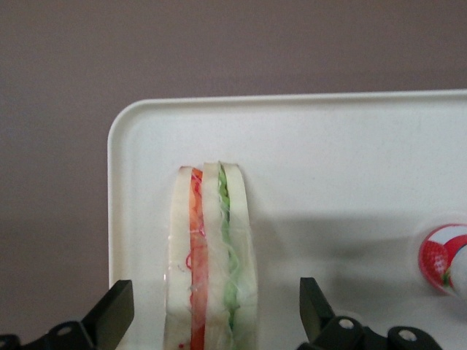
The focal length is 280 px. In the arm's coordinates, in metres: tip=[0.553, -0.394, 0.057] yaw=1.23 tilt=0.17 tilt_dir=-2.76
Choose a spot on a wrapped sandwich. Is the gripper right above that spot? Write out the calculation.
Wrapped sandwich: pixel (211, 255)
Where the gripper would land: (214, 269)
Offset right in the image ~ 0.001 m
Offset up in the image ~ 0.012 m
Image right, in the arm's axes = (cos(yaw), sin(yaw)) = (cos(1.23), sin(1.23)) = (0.334, 0.942)
Image up, in the arm's axes = (-sin(yaw), cos(yaw)) = (-0.942, 0.334)
Move = offset right * image right + offset up * image up = 0.001 * (0.334, 0.942) + 0.012 * (-0.942, 0.334) = (-0.011, 0.005) m
Target = tip + move = (0.553, -0.394) + (-0.011, 0.005) = (0.542, -0.389) m
Length of the move = sqrt((-0.011)**2 + 0.005**2) = 0.012 m
Lined up (within 0.02 m)? 0.012 < 0.02, so yes
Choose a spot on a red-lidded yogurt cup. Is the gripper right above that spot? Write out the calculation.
Red-lidded yogurt cup: pixel (445, 259)
Where the gripper would land: (214, 269)
Offset right in the image ~ 0.142 m
Offset up in the image ~ 0.000 m
Image right, in the arm's axes = (cos(yaw), sin(yaw)) = (cos(1.23), sin(1.23)) = (0.334, 0.942)
Image up, in the arm's axes = (-sin(yaw), cos(yaw)) = (-0.942, 0.334)
Move = offset right * image right + offset up * image up = 0.142 * (0.334, 0.942) + 0.000 * (-0.942, 0.334) = (0.047, 0.134) m
Target = tip + move = (0.553, -0.394) + (0.047, 0.134) = (0.600, -0.260) m
Length of the move = sqrt(0.047**2 + 0.134**2) = 0.142 m
Lined up (within 0.02 m)? 0.142 >= 0.02, so no
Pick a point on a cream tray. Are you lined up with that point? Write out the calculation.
Cream tray: pixel (350, 160)
Where the gripper would land: (214, 269)
Offset right in the image ~ 0.092 m
Offset up in the image ~ 0.063 m
Image right, in the arm's axes = (cos(yaw), sin(yaw)) = (cos(1.23), sin(1.23)) = (0.334, 0.942)
Image up, in the arm's axes = (-sin(yaw), cos(yaw)) = (-0.942, 0.334)
Move = offset right * image right + offset up * image up = 0.092 * (0.334, 0.942) + 0.063 * (-0.942, 0.334) = (-0.029, 0.108) m
Target = tip + move = (0.553, -0.394) + (-0.029, 0.108) = (0.524, -0.286) m
Length of the move = sqrt((-0.029)**2 + 0.108**2) = 0.112 m
Lined up (within 0.02 m)? 0.112 >= 0.02, so no
